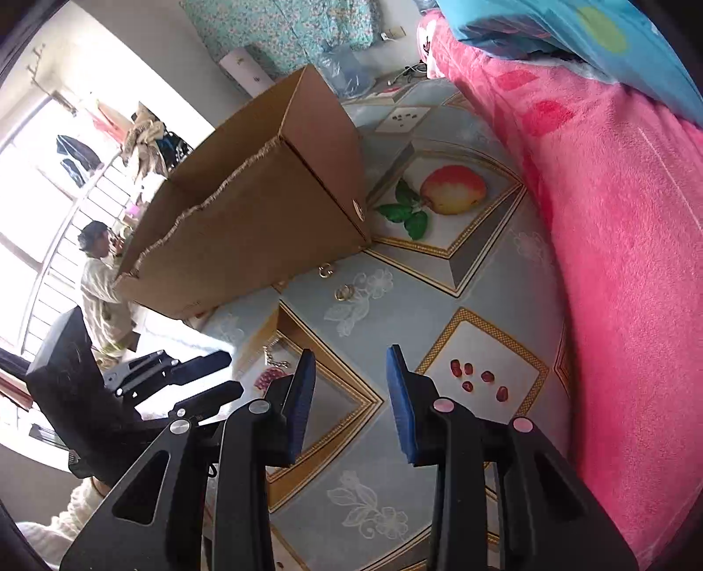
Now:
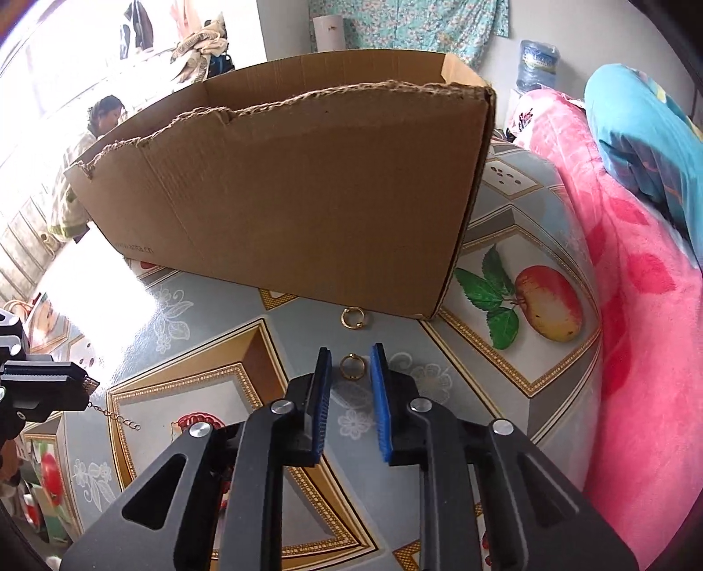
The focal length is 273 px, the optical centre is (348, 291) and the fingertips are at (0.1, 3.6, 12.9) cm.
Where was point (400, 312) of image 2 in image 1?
[349, 253]
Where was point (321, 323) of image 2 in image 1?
[311, 282]
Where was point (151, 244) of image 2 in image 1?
[198, 297]
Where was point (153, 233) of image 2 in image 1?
[196, 288]
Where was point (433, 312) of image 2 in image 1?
[367, 243]
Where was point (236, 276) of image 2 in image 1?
[254, 287]
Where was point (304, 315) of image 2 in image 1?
[301, 284]
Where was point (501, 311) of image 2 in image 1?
[413, 215]
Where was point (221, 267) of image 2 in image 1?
[244, 287]
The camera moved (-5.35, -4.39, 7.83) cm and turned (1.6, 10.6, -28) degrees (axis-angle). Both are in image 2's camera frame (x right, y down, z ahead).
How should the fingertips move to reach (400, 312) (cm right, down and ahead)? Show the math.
Same point in image 1: (349, 253)
Lens distortion: small
Without the rotation = (349, 253) rotated by (-1.6, -10.6, 28) degrees = (316, 253)
Shift in x = 316 - 400 = -84 px
Pixels from centre = 316 - 348 = -32 px
Depth = (focal length * move right - pixels from centre * move ahead) / shift = (273 * (-5.35) - (-32) * 7.83) / (-84) = (-1460.55 - (-250.56)) / (-84) = -1209.99 / (-84) = 14.4 cm
Right of the camera = (x - centre x) * depth / focal length = (400 - 348) * 14.4 / 273 = 2.7 cm
Down from the camera = (y - centre y) * depth / focal length = (312 - 291) * 14.4 / 273 = 1.1 cm
From the fingertips = (right, down, depth) - fingertips = (2.7, 1.1, 14.4) - (0.1, 3.6, 12.9) = (2.6, -2.5, 1.5) cm
Between the fingers? no
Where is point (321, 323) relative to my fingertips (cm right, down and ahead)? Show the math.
Same point in image 1: (311, 282)
Lens distortion: small
Without the rotation = (311, 282) rotated by (-1.6, -10.6, 28) degrees = (267, 260)
Shift in y = 260 - 323 = -63 px
Pixels from centre = 260 - 291 = -31 px
Depth = (focal length * move down - pixels from centre * move ahead) / shift = (273 * (-4.39) - (-31) * 7.83) / (-63) = (-1198.47 - (-242.73)) / (-63) = -955.74 / (-63) = 15.2 cm
Right of the camera = (x - centre x) * depth / focal length = (321 - 348) * 15.2 / 273 = -1.5 cm
Down from the camera = (y - centre y) * depth / focal length = (323 - 291) * 15.2 / 273 = 1.8 cm
From the fingertips = (right, down, depth) - fingertips = (-1.5, 1.8, 15.2) - (0.1, 3.6, 12.9) = (-1.6, -1.8, 2.3) cm
Between the fingers? no
